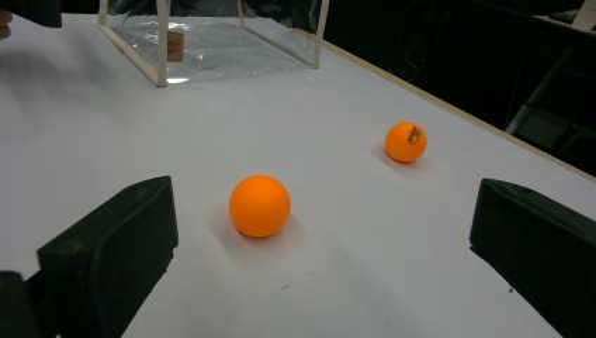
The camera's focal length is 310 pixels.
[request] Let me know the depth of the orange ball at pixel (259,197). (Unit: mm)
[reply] The depth is 186 mm.
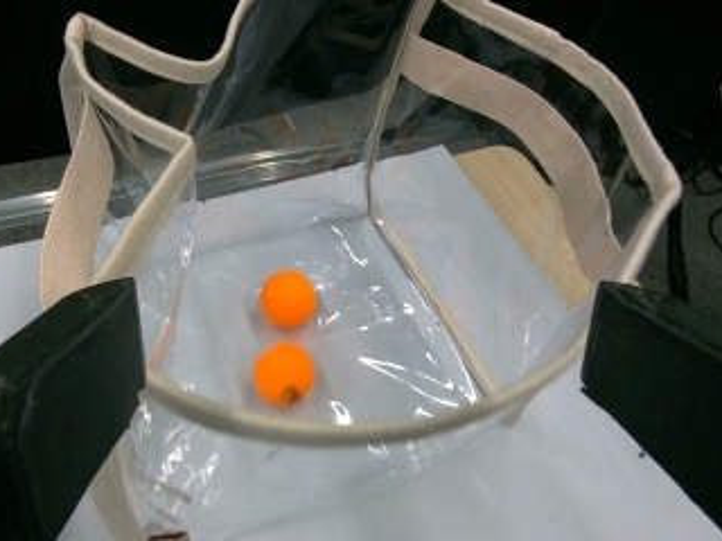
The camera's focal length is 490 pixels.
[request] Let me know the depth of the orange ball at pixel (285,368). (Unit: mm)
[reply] The depth is 307 mm.
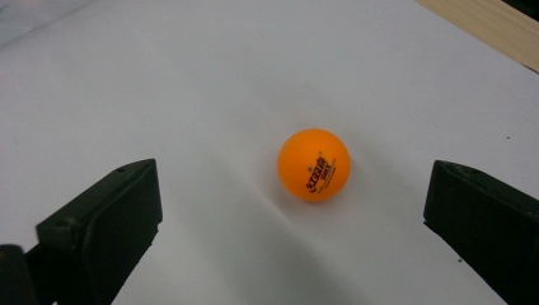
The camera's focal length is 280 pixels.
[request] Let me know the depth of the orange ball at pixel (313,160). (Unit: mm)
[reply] The depth is 135 mm.
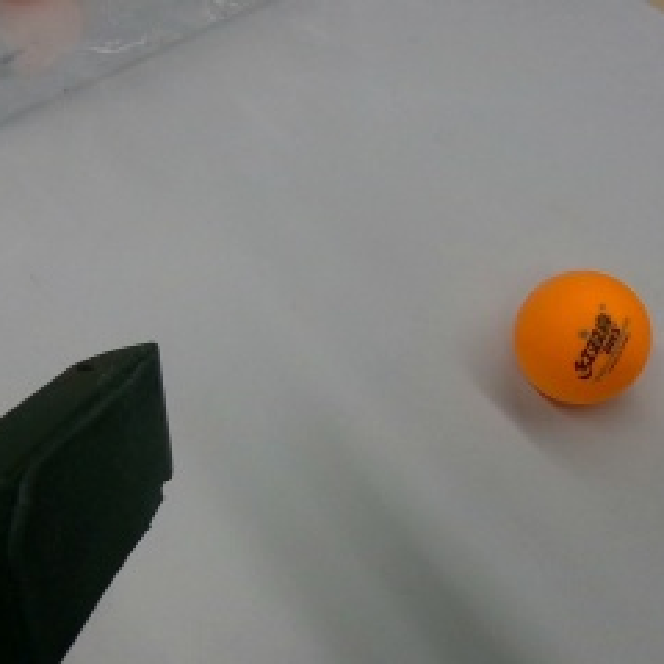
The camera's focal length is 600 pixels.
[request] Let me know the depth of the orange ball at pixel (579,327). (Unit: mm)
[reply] The depth is 163 mm.
